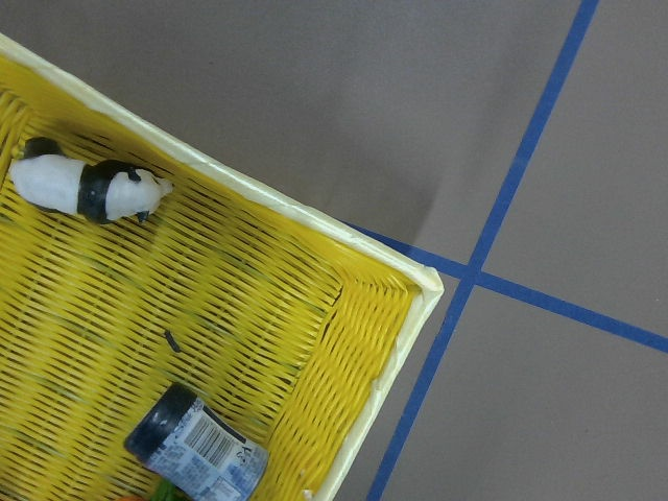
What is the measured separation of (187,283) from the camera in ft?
0.999

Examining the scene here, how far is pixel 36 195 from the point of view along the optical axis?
0.836ft

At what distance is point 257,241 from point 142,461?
0.146 metres

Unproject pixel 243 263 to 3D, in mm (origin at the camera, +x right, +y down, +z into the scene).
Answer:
(-57, 9, 304)

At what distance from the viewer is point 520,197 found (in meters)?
0.312

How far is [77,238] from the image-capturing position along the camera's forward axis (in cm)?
29.9

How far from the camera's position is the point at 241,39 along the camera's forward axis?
0.952 feet

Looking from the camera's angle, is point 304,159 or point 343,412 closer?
point 343,412

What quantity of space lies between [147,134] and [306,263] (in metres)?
0.121

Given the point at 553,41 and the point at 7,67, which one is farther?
the point at 553,41

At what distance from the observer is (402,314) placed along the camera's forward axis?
0.250m

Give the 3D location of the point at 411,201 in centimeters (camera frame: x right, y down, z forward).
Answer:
(5.0, -3.0, 31.0)

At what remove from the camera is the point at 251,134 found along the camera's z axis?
30.0cm

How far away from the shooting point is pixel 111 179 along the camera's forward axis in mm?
259

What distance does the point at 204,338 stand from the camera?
1.025 ft

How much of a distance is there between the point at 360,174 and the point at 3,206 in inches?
8.72

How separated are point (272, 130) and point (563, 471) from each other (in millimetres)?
314

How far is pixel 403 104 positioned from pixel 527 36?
0.086m

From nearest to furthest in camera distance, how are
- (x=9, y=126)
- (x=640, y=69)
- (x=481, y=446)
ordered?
(x=9, y=126), (x=640, y=69), (x=481, y=446)

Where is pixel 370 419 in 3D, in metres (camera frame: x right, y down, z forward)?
(0.019, 0.090, 0.255)

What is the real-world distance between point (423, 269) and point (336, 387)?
3.63 inches

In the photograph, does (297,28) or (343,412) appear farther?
(297,28)

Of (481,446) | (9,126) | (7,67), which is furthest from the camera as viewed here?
(481,446)
